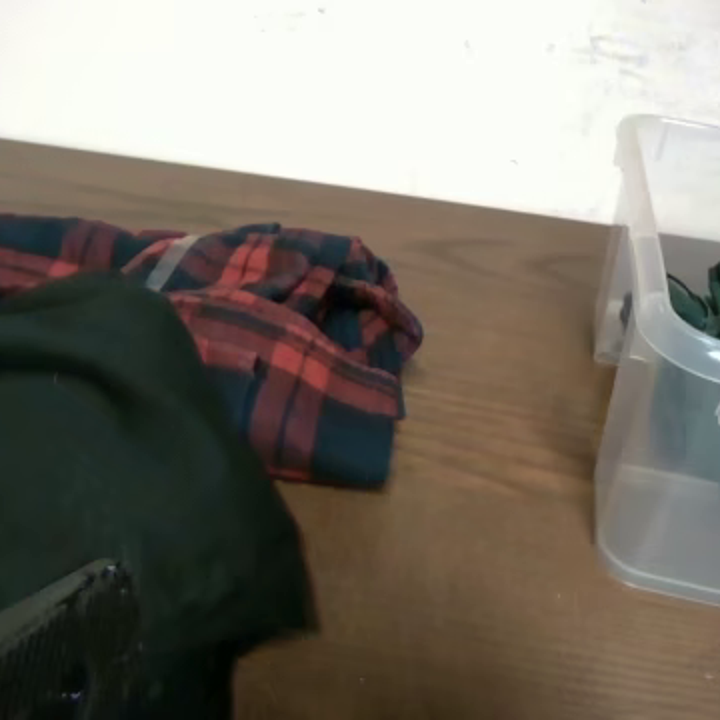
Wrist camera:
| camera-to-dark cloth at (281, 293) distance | 0.33 m |
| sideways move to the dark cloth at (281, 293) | left 0.08 m |
